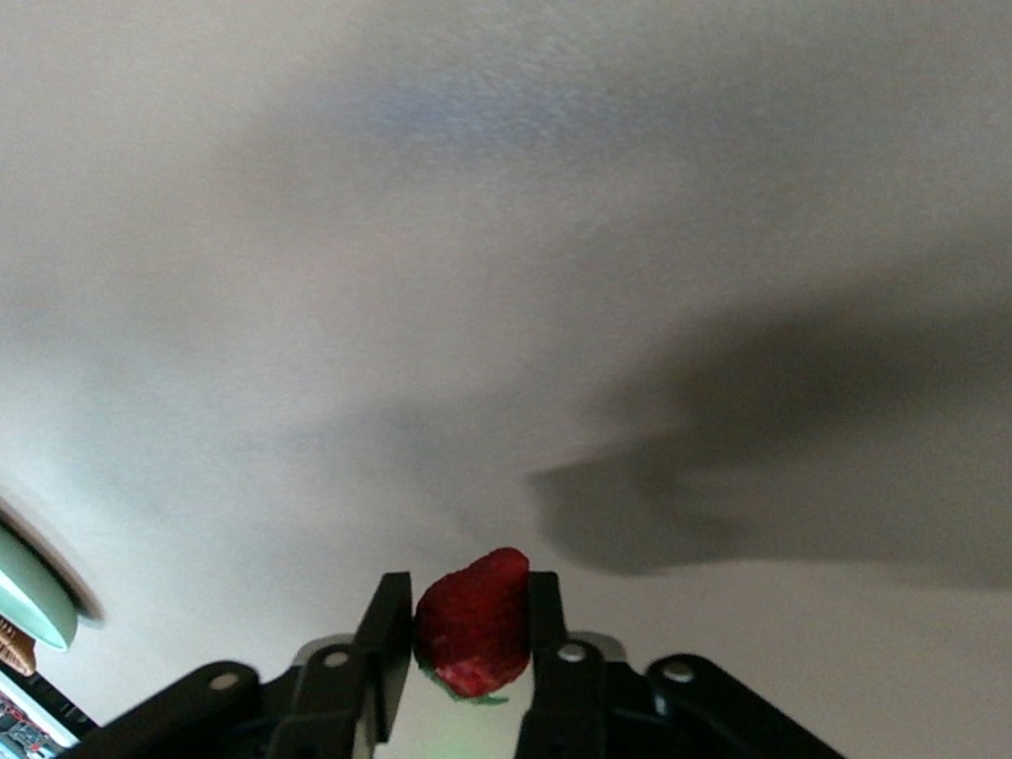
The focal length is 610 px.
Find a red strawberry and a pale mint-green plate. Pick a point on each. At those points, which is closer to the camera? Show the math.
Red strawberry: at (472, 636), depth ≈ 14.3 cm
Pale mint-green plate: at (37, 601), depth ≈ 50.4 cm
Compare the depths: 14.3 < 50.4
Closer to the camera: red strawberry
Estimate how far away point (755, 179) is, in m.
0.102
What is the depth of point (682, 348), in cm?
12.6
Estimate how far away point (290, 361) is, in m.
0.190
